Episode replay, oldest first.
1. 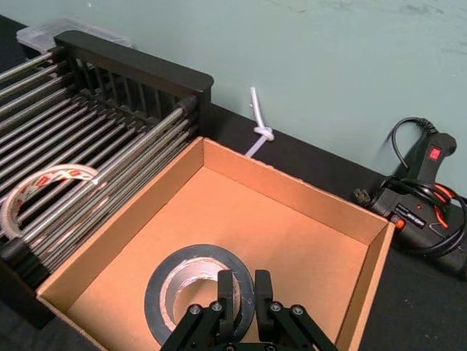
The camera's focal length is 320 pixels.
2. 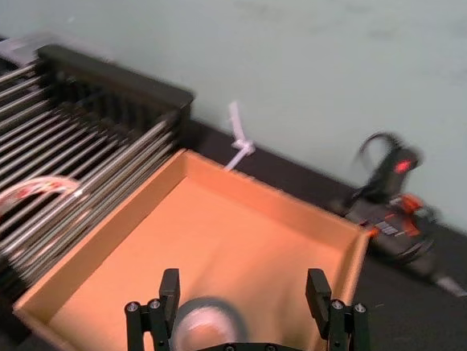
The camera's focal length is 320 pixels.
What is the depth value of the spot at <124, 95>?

about 0.347 m

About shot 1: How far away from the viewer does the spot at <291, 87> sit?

about 0.369 m

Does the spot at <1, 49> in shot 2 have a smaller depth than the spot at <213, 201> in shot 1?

no

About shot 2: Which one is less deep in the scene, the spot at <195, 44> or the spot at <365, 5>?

the spot at <365, 5>

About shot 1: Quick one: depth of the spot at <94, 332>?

about 0.231 m

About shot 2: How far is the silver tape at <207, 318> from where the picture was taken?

about 0.246 m

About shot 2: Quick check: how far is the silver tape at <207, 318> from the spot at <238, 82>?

about 0.273 m

